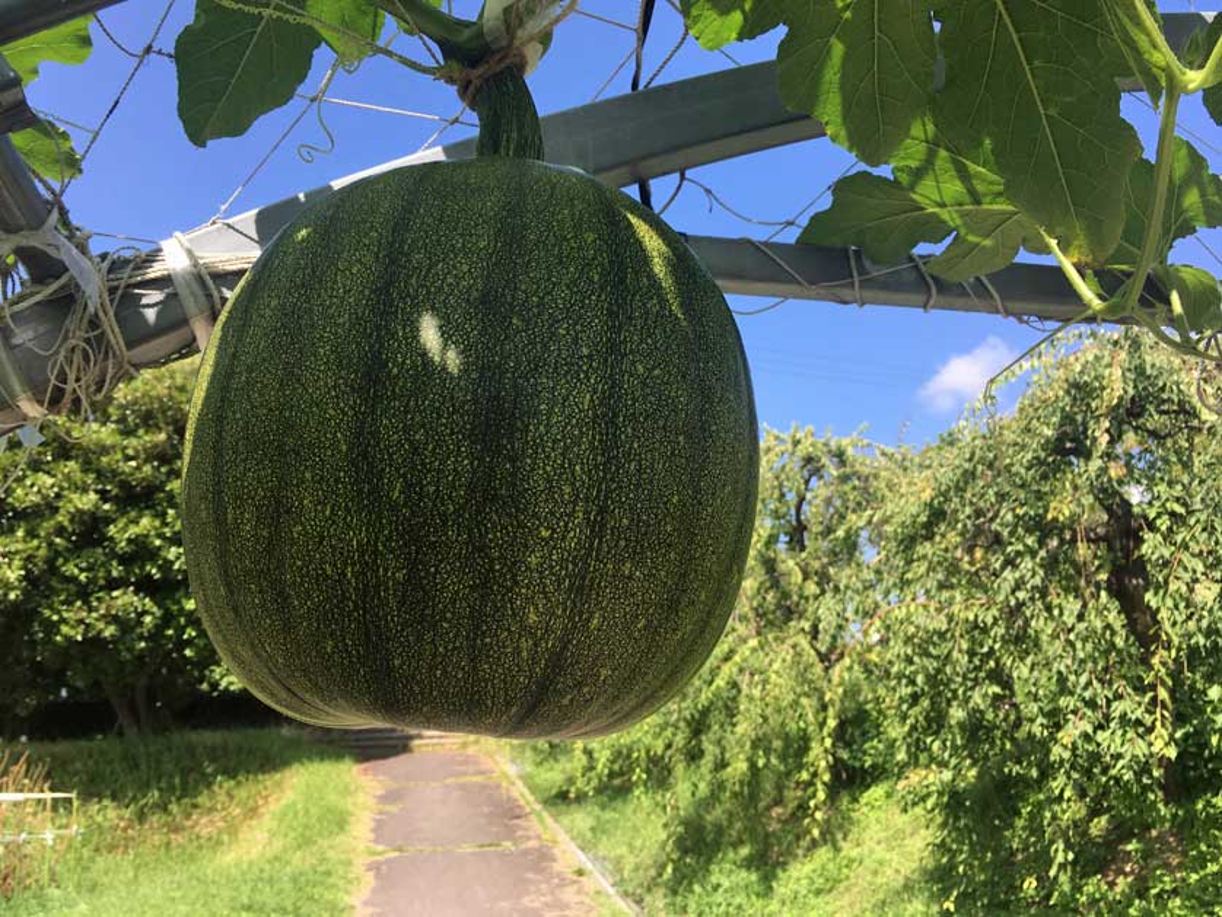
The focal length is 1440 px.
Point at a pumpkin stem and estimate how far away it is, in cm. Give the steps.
Location: (506, 115)
Edge pixels: (495, 72), (518, 158)
Size in the image = √((518 − 495)² + (158 − 72)²) = 89 px
Real size ≈ 4.5 cm
Depth = focal length × real size / size in the image = 1440 × 4.5 / 89 = 72.8 cm
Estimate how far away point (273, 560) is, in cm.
65.8
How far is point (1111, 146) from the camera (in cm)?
67.8
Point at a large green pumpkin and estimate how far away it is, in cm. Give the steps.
Location: (471, 459)
Edge pixels: (292, 713), (642, 210)
Size in the image = √((642 − 292)² + (713 − 210)²) = 613 px
Real size ≈ 28.0 cm
Depth = focal length × real size / size in the image = 1440 × 28.0 / 613 = 65.8 cm
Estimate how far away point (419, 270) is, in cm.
67.1
